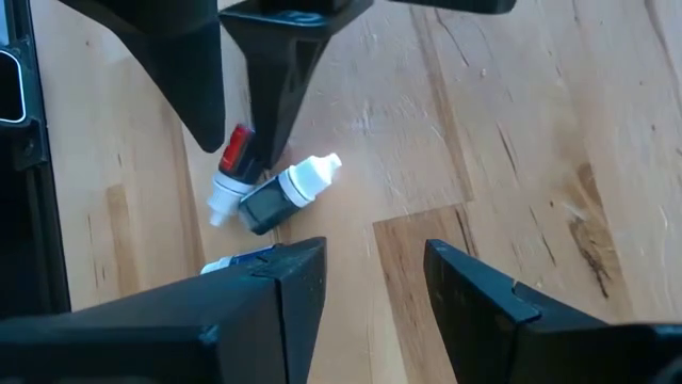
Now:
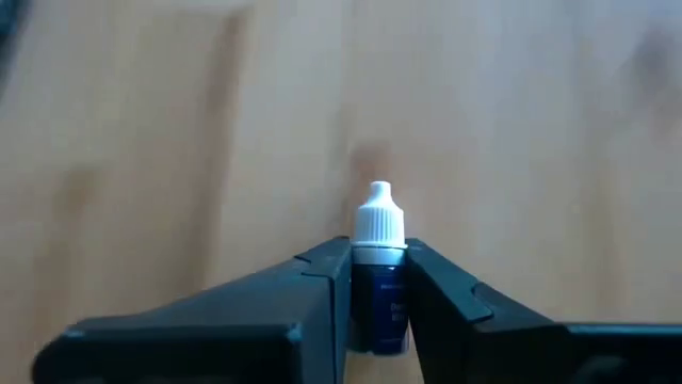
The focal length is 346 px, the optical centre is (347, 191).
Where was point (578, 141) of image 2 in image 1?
[434, 65]
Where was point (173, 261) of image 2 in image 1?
[199, 232]
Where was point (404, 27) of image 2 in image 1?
hidden
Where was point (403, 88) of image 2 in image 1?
hidden
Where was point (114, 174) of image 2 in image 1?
[152, 190]
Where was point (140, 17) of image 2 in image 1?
[132, 85]
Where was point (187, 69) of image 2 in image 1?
[169, 110]
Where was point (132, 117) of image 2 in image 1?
[150, 152]
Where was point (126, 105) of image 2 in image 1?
[144, 146]
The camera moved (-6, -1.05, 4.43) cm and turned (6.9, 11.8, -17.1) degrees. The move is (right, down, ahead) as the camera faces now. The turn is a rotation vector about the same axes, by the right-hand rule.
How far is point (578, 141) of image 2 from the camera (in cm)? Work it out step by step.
Match in image 1: (434, 65)
Lens distortion: small
Corrected for the turn = (434, 65) rotated by (-6.9, -11.8, 17.1) degrees = (385, 132)
Parallax in x = 385 - 578 = -193 px
Pixels from centre = 385 - 347 = 38 px
Depth = (focal length * move right - pixels from centre * move ahead) / parallax = (346 * (-6) - 38 * 4.43) / (-193) = (-2076 - 168.34) / (-193) = -2244.34 / (-193) = 11.6 cm
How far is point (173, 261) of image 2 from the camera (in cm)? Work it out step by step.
Match in image 1: (199, 232)
Lens distortion: small
Corrected for the turn = (199, 232) rotated by (-6.9, -11.8, 17.1) degrees = (90, 219)
Parallax in x = 90 - 173 = -83 px
Pixels from centre = 90 - 347 = -257 px
Depth = (focal length * move right - pixels from centre * move ahead) / parallax = (346 * (-6) - (-257) * 4.43) / (-83) = (-2076 - (-1138.51)) / (-83) = -937.49 / (-83) = 11.3 cm
